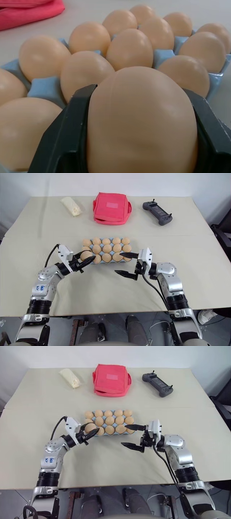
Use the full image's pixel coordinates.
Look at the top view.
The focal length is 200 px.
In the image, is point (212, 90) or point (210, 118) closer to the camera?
point (210, 118)

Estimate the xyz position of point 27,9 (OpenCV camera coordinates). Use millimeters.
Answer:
(-140, -123, 314)

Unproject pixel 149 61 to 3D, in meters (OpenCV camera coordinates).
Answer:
(0.028, -0.021, 0.165)

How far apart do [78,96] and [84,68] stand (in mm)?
53

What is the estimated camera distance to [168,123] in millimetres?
61

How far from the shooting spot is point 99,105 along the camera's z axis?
66 mm

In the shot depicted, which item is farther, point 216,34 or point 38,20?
point 38,20

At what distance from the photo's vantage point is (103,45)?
0.590ft

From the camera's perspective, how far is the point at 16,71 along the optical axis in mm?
156

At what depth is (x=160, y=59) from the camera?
0.545 ft

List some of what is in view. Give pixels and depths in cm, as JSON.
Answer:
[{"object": "loose egg", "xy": [141, 129], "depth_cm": 6.0}]

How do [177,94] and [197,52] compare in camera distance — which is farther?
[197,52]

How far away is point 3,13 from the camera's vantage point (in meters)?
0.289

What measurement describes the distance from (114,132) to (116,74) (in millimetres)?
23

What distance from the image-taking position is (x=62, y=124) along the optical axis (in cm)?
6.4

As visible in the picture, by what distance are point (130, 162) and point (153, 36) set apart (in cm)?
14.3

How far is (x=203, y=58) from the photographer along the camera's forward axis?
0.550ft
